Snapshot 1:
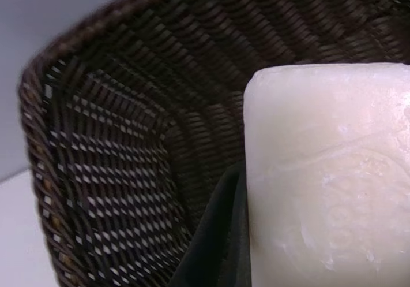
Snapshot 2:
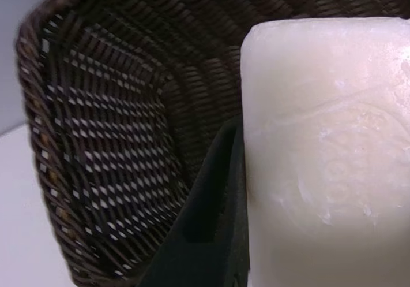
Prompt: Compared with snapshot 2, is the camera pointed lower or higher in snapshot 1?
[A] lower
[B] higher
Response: B

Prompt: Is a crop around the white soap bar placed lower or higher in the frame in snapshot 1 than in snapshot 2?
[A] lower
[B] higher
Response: A

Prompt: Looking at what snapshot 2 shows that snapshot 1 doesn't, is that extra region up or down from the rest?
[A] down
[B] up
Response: A

